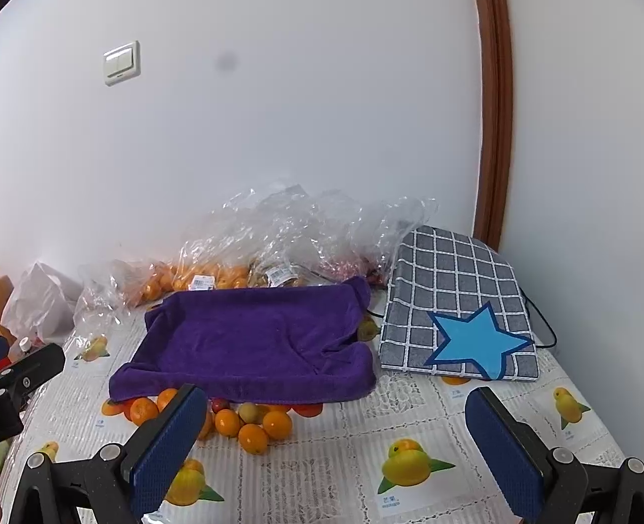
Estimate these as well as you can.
How far away does the fruit at [251, 430] sit from the point where this was shot, in cm?
Answer: Maybe 29.0 centimeters.
Find the distance between the tray at [249, 338] and the camera. Measure in cm.
Answer: Close to 45.8 centimeters.
how far is it the fruit at [251, 430] to the tray at [249, 338]
Measure in cm.
Answer: I get 18.2 centimeters.
Checking: how far is the point at [325, 352] from my camera right now, in cm?
Answer: Roughly 41.7 centimeters from the viewpoint.
Is the point at [435, 351] nearer to the camera than the point at [270, 250], or the other way round?
Answer: The point at [435, 351] sits closer.
What's the range from the camera to the point at [78, 243], in cm?
Answer: Roughly 61.7 centimeters.
How far into the scene is the point at [437, 254], counting from the camera, in cm?
Answer: 53.9 centimeters from the camera.
